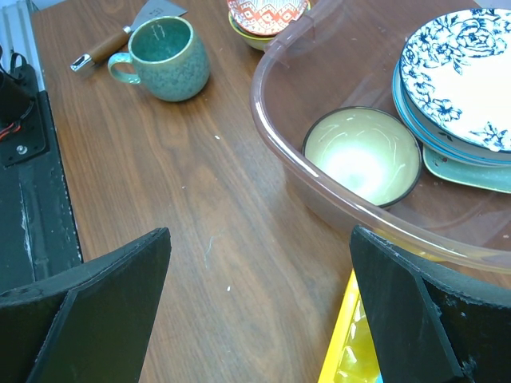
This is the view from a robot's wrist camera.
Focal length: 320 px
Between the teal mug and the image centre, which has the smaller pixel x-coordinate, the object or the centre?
the object

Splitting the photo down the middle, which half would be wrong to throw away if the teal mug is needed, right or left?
left

